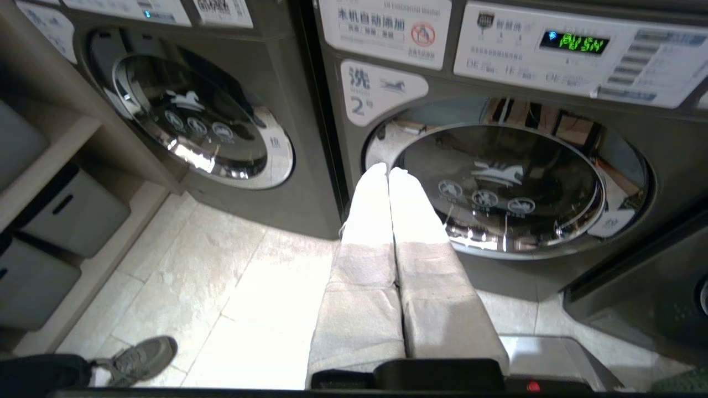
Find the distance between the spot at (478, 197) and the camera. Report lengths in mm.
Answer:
I'd say 786 mm.
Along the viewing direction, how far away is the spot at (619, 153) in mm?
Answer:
558 mm, roughly.
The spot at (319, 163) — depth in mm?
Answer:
About 938 mm from the camera.
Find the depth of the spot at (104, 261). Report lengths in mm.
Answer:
1375 mm, roughly.
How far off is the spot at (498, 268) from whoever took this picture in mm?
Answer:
1026 mm or so.
